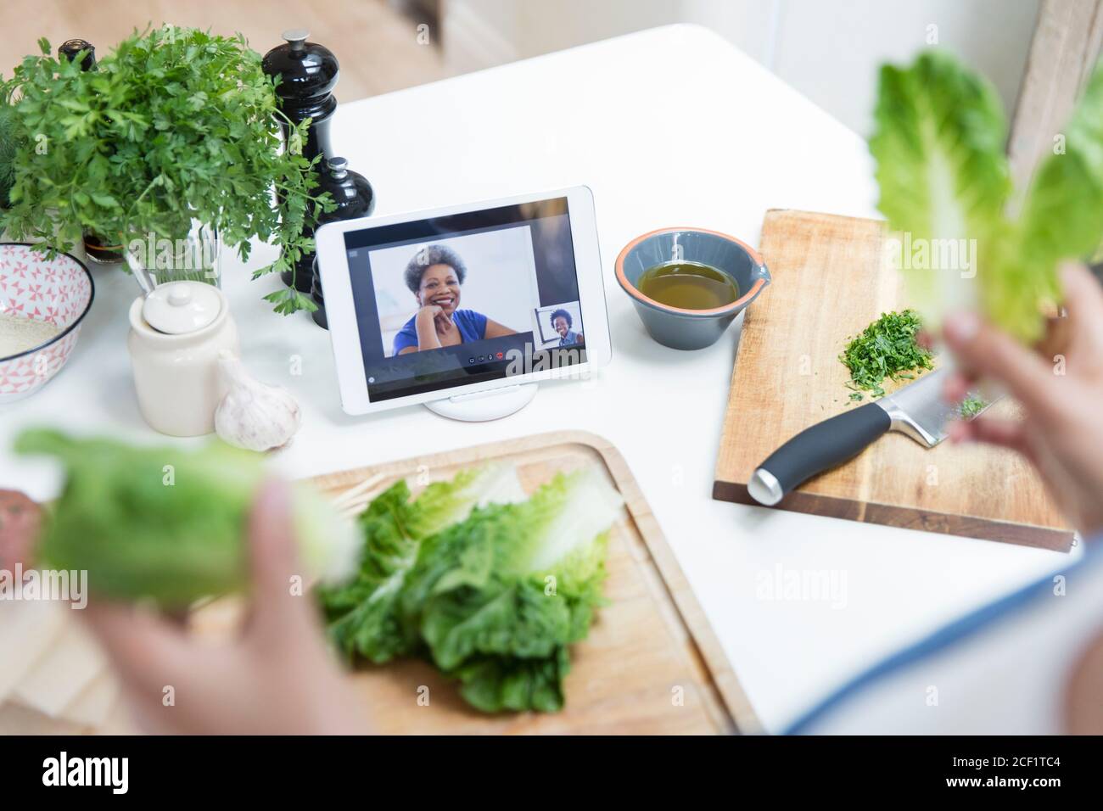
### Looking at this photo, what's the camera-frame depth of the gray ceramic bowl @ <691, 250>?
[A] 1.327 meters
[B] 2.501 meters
A

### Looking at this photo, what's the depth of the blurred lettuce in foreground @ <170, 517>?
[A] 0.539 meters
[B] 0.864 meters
B

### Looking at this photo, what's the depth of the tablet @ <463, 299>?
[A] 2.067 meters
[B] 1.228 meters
B

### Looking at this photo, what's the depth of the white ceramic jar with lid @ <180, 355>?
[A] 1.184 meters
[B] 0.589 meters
A

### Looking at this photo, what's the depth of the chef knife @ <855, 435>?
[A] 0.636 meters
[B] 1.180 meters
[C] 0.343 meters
B

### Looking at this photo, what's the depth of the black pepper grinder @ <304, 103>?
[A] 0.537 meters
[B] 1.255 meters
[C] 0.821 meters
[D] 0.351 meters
B

